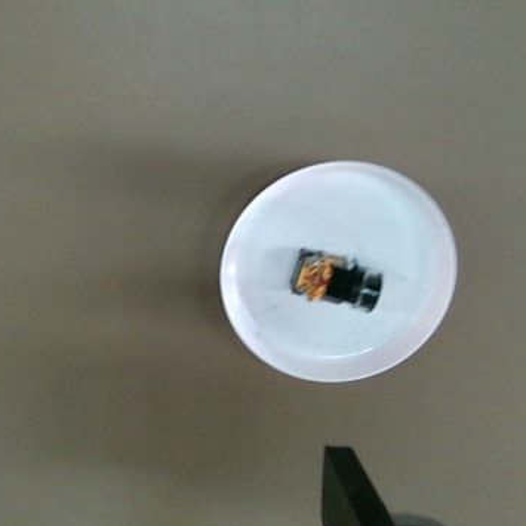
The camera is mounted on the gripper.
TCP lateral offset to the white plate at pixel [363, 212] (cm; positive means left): -14.5
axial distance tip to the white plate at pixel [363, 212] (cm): 29.8
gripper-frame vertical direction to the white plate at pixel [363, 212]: up
